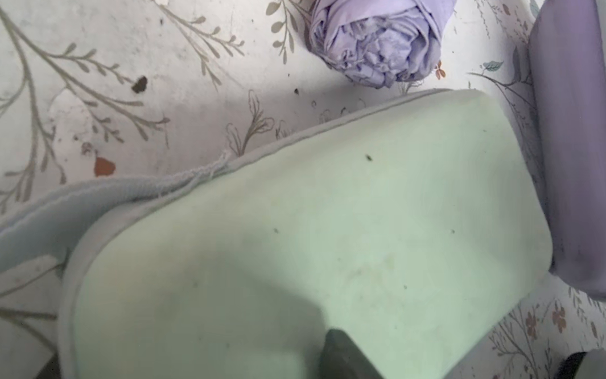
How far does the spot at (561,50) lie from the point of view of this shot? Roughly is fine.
about 10 in

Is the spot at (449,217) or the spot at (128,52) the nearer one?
the spot at (128,52)

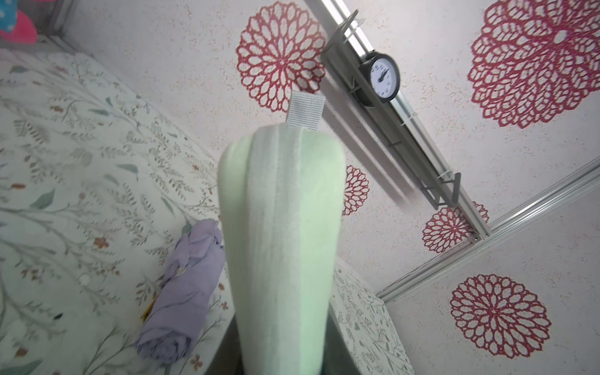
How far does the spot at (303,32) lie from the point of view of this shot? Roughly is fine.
about 18 in

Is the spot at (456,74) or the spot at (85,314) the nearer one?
the spot at (85,314)

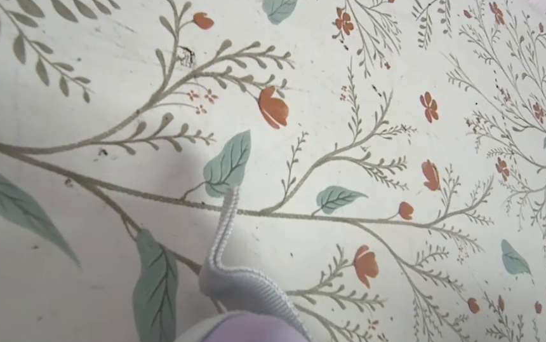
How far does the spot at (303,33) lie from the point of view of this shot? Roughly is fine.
about 8 in

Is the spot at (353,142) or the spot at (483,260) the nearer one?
the spot at (353,142)

